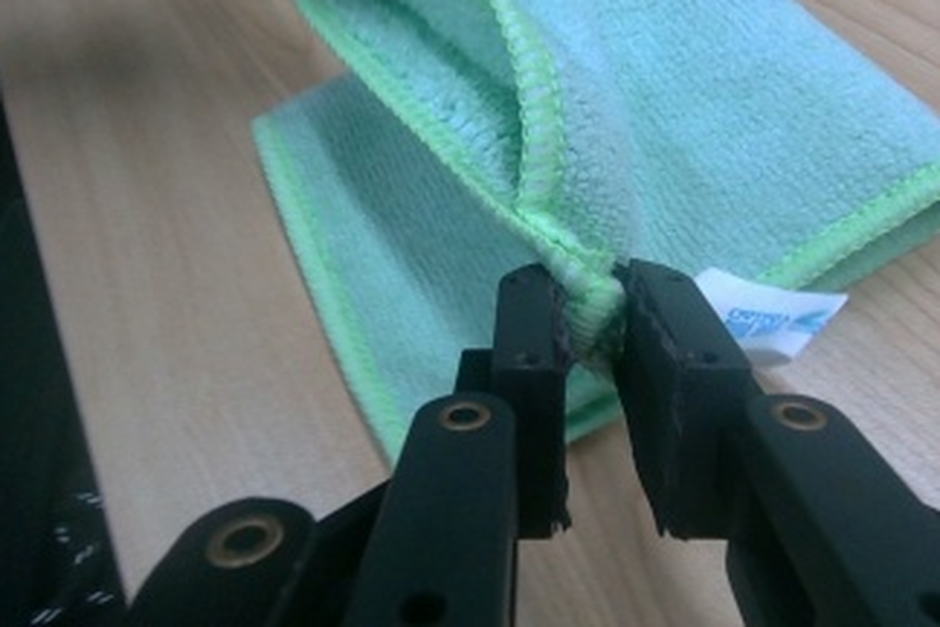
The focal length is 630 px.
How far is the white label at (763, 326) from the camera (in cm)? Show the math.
Real size ≈ 1.2 cm
Opposite edges: (756, 363), (771, 289)
Size in pixels = √((771 - 756)² + (363 - 289)²) = 76 px
Depth = focal length · real size / size in pixels = 630 · 1.2 / 76 = 9.9 cm
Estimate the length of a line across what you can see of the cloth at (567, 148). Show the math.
Real size ≈ 13.8 cm
Opposite edges: (301, 258), (837, 37)
Size in pixels = √((837 - 301)² + (258 - 37)²) = 580 px
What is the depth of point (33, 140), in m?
0.212
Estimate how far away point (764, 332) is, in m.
0.097
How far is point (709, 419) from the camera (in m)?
0.072
